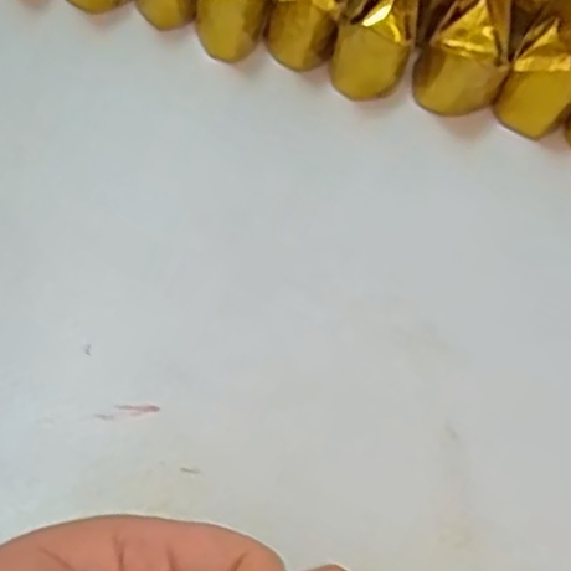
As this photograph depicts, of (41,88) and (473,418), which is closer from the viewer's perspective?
(473,418)

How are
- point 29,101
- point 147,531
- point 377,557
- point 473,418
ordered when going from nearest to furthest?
point 147,531 < point 377,557 < point 473,418 < point 29,101

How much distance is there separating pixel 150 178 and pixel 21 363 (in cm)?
10.1

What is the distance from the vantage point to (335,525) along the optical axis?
32.2 centimetres

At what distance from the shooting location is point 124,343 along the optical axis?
34.4cm

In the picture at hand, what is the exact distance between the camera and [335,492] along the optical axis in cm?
33.0

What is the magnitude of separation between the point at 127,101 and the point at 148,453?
16.6 centimetres

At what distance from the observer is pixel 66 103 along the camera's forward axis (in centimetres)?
39.6

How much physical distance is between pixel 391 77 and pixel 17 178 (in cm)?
17.4

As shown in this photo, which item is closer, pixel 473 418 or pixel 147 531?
pixel 147 531

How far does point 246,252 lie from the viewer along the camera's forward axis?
0.374 meters

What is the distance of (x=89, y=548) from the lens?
22.9 cm

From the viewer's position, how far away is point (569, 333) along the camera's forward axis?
375mm

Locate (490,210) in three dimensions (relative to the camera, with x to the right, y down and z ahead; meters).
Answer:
(0.088, -0.031, 0.404)

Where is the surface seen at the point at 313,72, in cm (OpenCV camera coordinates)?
(1.1, -9.7, 42.4)

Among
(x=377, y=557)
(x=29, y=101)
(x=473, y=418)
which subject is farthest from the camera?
(x=29, y=101)

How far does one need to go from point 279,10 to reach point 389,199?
0.101m

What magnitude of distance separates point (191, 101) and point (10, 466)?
18.7cm

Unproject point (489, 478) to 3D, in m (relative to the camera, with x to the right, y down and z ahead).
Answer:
(0.079, 0.076, 0.340)

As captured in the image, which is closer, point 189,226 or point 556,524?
point 556,524

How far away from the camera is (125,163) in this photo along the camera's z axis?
383 mm

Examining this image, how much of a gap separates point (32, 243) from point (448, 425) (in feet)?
0.617

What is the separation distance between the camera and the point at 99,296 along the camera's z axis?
0.353 m
